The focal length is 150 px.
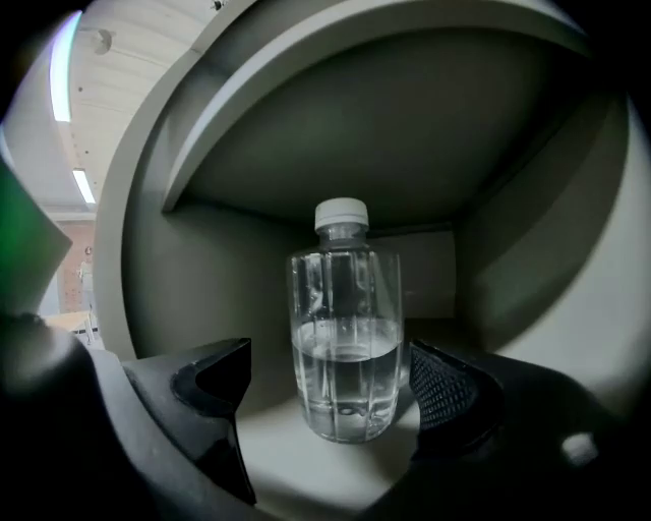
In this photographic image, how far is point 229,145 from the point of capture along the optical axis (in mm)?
61

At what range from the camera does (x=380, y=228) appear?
29.7cm

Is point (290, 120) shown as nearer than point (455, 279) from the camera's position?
Yes

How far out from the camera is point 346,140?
69mm

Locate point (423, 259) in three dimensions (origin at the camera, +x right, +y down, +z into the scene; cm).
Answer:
(20.5, -0.5, 29.1)

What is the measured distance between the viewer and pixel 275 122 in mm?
52

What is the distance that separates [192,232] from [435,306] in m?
0.409

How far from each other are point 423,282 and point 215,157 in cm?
36.5

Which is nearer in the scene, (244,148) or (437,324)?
(244,148)

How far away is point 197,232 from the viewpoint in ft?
0.398

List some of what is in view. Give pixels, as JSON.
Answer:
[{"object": "clear water bottle", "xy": [346, 336]}]

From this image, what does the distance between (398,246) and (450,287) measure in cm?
13.9

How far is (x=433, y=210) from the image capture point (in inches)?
7.31

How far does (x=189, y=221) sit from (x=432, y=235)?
38.7cm

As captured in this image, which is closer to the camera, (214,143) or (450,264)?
(214,143)

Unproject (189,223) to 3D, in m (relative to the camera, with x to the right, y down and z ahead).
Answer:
(-0.128, -0.037, 0.114)

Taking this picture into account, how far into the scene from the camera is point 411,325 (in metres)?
0.276

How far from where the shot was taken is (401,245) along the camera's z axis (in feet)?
1.034
